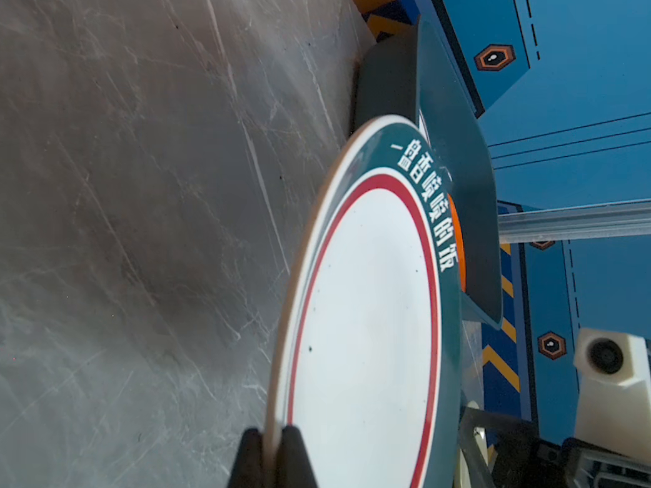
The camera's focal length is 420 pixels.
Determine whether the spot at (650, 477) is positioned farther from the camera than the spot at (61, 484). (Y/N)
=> Y.
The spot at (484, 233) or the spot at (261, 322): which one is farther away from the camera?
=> The spot at (484, 233).
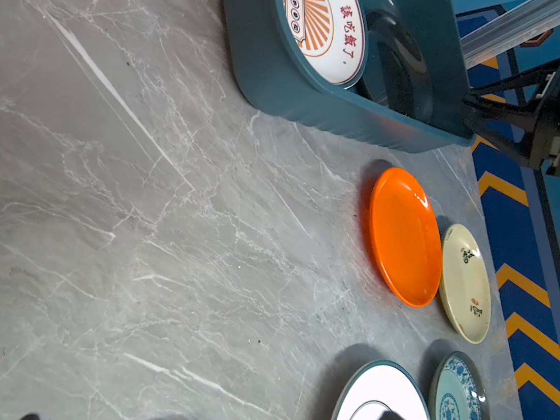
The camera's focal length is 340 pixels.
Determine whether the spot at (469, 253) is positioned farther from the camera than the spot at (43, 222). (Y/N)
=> Y.
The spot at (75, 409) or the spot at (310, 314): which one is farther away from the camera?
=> The spot at (310, 314).
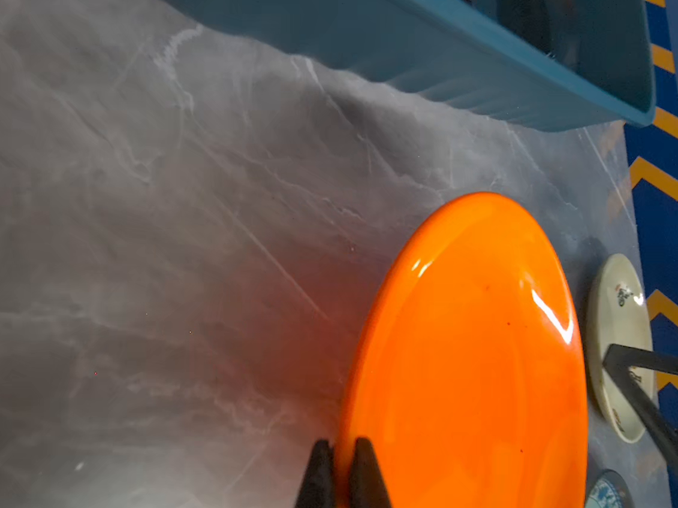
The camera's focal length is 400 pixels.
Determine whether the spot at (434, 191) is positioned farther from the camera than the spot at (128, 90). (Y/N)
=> Y.
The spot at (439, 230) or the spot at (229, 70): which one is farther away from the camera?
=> The spot at (229, 70).
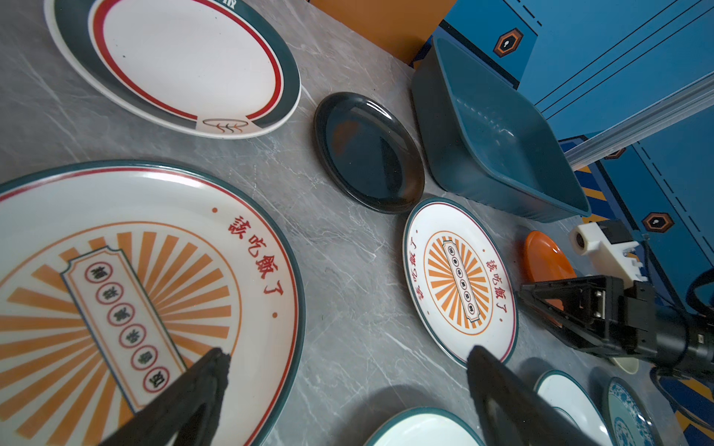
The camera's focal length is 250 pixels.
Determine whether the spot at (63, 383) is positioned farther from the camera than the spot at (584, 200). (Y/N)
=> N.
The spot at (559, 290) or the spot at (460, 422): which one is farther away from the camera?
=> The spot at (559, 290).
